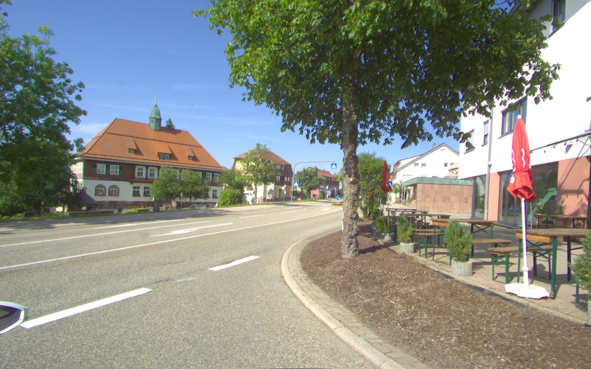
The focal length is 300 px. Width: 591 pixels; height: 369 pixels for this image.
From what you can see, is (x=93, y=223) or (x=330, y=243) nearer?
(x=330, y=243)

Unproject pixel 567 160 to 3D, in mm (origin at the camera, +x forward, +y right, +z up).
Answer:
(9625, 8657, 890)

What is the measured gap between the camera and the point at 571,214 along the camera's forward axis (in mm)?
9369

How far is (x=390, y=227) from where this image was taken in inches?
332

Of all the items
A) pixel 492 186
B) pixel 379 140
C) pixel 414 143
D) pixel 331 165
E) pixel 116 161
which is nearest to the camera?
pixel 414 143

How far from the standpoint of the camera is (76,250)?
7.80m

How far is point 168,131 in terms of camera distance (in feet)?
223

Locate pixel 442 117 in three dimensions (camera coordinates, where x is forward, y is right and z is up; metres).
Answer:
(7.31, 3.54, 1.68)

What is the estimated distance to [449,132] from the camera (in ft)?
25.2

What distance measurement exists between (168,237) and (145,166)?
182 feet

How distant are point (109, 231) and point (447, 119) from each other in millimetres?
11863

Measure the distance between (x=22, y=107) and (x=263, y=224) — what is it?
11.9m

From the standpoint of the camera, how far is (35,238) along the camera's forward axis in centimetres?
945

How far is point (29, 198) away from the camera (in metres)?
39.6

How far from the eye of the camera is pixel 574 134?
369 inches

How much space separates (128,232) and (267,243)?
5.42 m

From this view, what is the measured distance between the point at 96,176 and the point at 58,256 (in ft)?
181

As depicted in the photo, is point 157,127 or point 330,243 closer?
point 330,243

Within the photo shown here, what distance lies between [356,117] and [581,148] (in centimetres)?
769

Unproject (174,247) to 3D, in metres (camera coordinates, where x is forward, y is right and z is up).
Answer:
(8.49, -3.40, -1.55)

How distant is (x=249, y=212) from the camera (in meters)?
22.5

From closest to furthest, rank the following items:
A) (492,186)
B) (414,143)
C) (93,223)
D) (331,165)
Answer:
(414,143), (93,223), (492,186), (331,165)

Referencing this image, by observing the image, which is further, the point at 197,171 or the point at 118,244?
the point at 197,171
